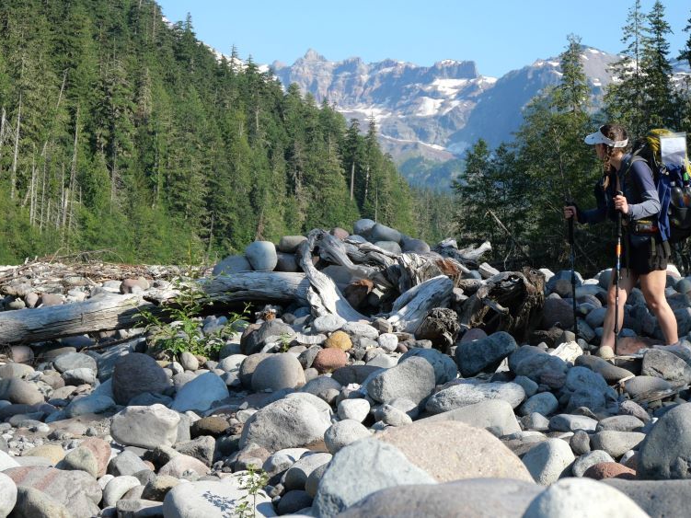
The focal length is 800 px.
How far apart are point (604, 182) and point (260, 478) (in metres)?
4.12

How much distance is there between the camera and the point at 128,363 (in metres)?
7.00

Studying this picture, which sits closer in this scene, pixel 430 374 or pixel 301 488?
pixel 301 488

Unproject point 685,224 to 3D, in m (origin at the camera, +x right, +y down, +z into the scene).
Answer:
(2.65, -0.26, 6.17)

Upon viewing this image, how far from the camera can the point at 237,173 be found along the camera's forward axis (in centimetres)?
7979

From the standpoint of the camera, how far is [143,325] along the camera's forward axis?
30.4 ft

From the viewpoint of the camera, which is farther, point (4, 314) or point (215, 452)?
point (4, 314)

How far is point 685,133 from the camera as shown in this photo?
632 centimetres

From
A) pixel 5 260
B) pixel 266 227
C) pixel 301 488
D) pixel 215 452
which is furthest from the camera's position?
pixel 266 227

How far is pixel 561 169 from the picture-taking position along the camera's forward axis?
33.5m

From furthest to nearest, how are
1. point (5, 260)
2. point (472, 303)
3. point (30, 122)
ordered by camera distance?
1. point (30, 122)
2. point (5, 260)
3. point (472, 303)

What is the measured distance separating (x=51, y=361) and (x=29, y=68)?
52.7 meters

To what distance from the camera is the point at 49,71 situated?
198 feet

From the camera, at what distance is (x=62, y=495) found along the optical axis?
403 cm

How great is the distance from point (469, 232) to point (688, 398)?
2965 cm

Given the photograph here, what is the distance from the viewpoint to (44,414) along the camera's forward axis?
6.74m

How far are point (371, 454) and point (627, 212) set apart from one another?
392cm

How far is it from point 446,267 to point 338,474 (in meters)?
7.14

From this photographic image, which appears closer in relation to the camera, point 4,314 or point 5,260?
point 4,314

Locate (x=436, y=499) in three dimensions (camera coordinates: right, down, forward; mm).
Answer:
(244, 644, 2133)

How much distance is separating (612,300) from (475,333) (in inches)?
64.8

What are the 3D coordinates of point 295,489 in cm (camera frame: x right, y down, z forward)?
(-24, 111, 386)

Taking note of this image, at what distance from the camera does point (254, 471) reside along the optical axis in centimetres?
360
